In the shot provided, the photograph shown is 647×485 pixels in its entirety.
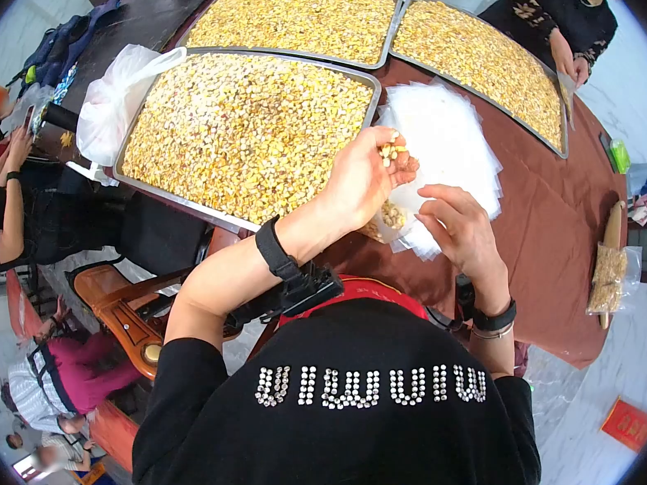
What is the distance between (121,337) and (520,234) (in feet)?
3.148

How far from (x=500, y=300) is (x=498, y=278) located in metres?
0.028

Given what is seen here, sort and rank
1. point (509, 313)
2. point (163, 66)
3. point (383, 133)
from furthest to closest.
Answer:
1. point (163, 66)
2. point (509, 313)
3. point (383, 133)

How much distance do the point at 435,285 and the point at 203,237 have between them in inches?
34.03

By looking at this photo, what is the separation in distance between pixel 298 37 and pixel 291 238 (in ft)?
1.728

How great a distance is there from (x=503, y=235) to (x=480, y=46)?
0.488 metres

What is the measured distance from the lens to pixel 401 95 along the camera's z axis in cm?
44.6

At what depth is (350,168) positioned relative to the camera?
21.4cm

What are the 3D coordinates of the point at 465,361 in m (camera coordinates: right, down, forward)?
(0.125, 0.105, 0.178)

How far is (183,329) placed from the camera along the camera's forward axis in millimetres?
215

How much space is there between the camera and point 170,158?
0.421 m

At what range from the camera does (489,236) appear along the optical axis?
0.230 m

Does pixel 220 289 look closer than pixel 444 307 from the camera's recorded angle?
Yes

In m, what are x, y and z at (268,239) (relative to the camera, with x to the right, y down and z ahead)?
(-0.052, -0.003, 0.236)

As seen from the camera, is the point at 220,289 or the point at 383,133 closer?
the point at 383,133

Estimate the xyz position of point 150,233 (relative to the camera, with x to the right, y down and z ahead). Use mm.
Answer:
(-828, -40, 1003)

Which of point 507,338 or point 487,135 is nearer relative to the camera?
point 507,338

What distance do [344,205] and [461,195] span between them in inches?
5.12

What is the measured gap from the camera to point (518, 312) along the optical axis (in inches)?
18.74

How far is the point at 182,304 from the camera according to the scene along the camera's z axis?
245 mm

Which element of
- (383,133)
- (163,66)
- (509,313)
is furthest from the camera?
(163,66)

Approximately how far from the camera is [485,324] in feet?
0.841

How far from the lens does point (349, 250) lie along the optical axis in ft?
1.568
